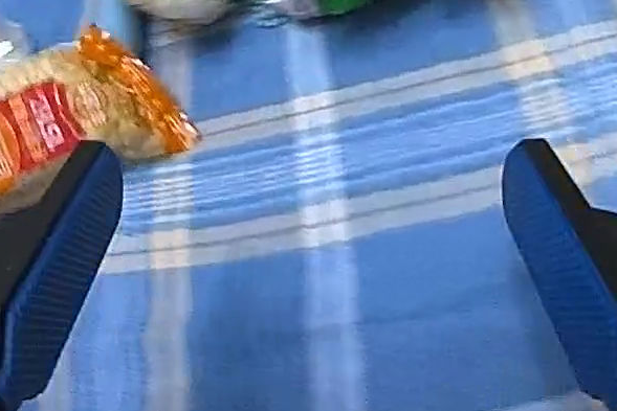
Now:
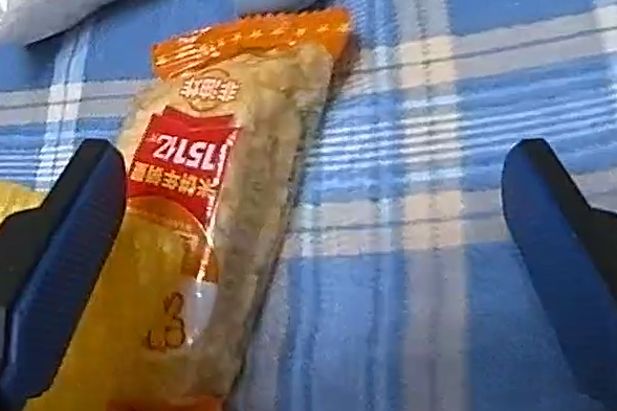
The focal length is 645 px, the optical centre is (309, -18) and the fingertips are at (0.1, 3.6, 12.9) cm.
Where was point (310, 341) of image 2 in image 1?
[89, 329]
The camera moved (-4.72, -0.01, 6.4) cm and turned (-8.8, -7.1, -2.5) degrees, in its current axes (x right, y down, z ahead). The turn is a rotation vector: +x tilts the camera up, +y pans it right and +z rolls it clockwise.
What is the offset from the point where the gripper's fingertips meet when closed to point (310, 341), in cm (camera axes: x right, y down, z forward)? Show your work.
Same point in image 1: (89, 329)
Lens distortion: too large to triangulate
Depth by eye: about 11.9 cm
Right of the camera: about 0.0 cm
Down from the camera: about 7.5 cm
From the fingertips = (right, down, depth) - fingertips = (0.0, 7.5, 11.9) - (0.1, 3.6, 12.9) = (-0.1, 3.9, -1.0) cm
Between the fingers? no
